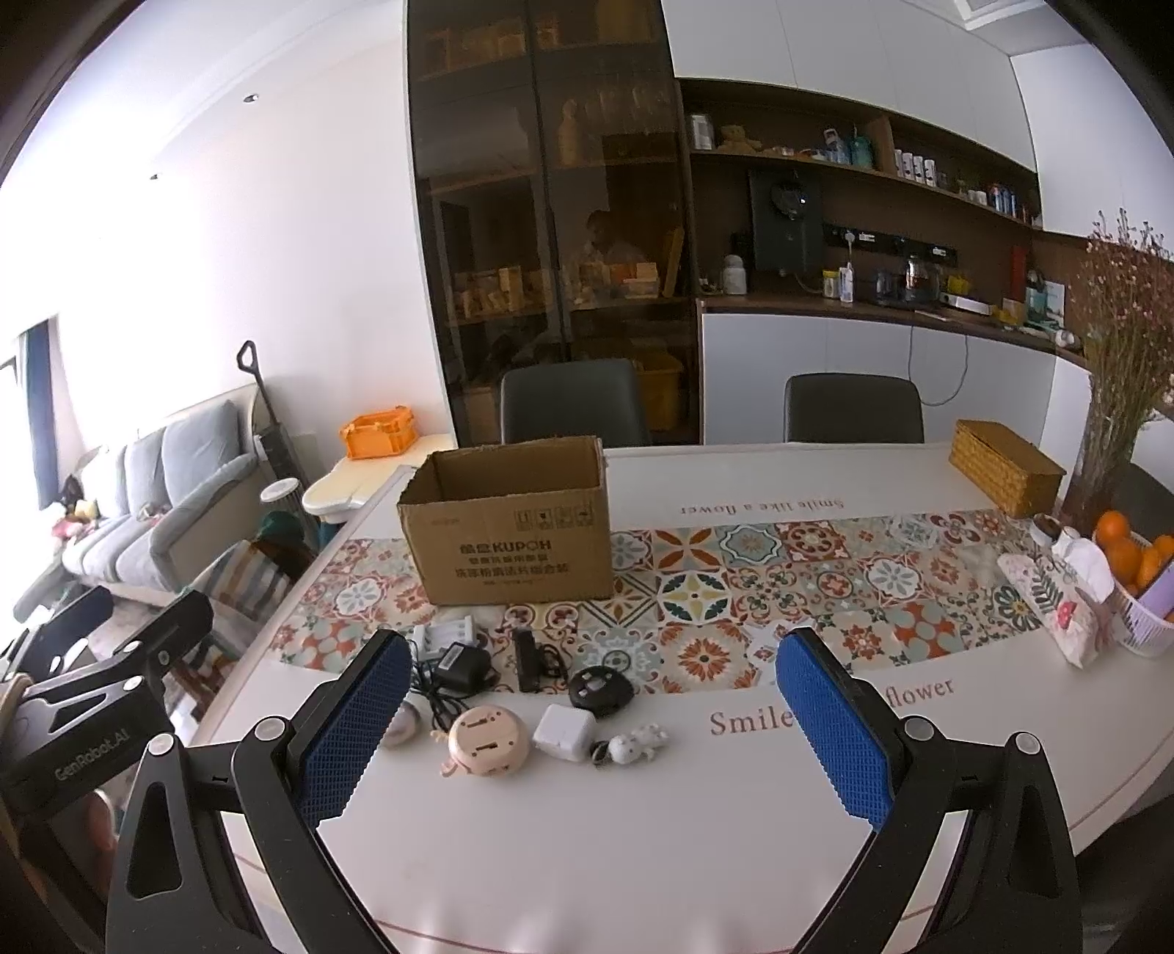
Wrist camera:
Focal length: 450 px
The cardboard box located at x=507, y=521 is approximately 23 cm in width.
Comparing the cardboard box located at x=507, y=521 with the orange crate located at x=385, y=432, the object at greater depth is the orange crate.
